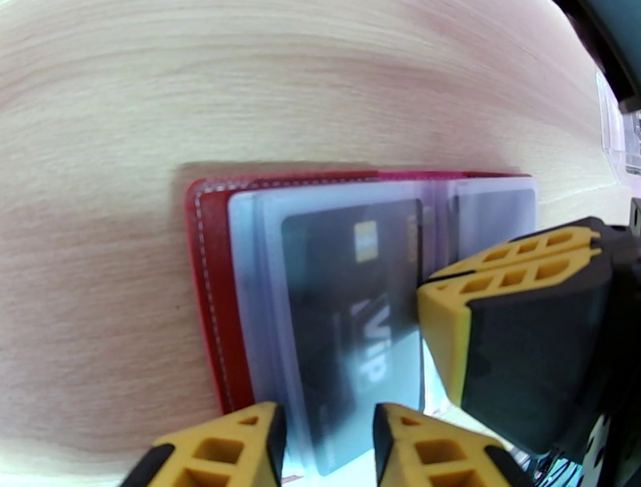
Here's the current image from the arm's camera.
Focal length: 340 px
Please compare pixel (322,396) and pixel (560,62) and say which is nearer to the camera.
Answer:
pixel (322,396)
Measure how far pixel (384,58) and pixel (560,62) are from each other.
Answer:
about 0.201m
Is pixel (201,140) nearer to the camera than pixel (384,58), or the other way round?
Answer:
pixel (201,140)
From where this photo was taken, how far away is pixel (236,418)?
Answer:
about 0.077m
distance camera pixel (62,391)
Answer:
about 0.067m
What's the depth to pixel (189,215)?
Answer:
about 0.080m
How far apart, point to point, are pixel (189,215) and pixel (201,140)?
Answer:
about 0.020m
